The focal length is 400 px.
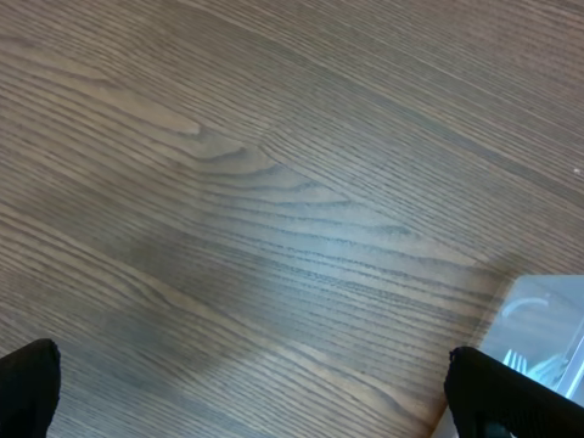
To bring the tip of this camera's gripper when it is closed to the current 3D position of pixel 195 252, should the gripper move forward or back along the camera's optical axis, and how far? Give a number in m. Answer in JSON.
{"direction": "forward", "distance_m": 0.205}

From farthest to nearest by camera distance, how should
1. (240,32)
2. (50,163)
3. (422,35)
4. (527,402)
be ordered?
(422,35)
(240,32)
(50,163)
(527,402)

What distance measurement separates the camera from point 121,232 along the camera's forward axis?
29.2cm

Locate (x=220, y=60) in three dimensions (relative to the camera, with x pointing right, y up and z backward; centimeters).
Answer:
(-5.8, 12.8, -31.4)

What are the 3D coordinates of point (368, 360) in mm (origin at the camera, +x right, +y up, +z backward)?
(59, -111, -316)

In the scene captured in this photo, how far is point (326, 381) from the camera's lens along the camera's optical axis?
30.9 cm

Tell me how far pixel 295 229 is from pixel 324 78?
0.13 metres

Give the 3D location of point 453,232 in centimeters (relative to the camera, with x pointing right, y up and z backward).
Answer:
(13.1, -1.1, -33.4)

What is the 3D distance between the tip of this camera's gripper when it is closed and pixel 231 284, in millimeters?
212

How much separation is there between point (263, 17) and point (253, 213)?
161 mm

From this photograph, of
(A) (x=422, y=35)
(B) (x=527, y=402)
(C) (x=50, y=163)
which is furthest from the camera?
(A) (x=422, y=35)

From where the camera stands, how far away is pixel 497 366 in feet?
0.27

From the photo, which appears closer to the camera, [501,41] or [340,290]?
[340,290]

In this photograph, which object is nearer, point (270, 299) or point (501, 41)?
point (270, 299)

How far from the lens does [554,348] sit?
10.17 inches

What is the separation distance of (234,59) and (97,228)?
0.563 feet

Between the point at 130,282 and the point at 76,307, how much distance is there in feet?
0.14

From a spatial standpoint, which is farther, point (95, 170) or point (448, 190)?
point (448, 190)

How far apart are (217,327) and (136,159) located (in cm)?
14.4

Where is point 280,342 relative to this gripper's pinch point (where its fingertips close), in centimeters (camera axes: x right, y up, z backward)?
(0.0, -6.2, -21.1)

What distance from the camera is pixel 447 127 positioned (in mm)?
340

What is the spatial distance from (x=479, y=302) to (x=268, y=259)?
0.18 metres

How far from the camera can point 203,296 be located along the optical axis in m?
0.30

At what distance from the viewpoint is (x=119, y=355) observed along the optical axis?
0.937 feet

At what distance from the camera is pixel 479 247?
337mm

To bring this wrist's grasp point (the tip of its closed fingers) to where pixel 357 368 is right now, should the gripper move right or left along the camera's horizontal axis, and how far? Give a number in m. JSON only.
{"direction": "right", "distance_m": 0.060}

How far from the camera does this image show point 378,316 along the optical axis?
0.32 meters
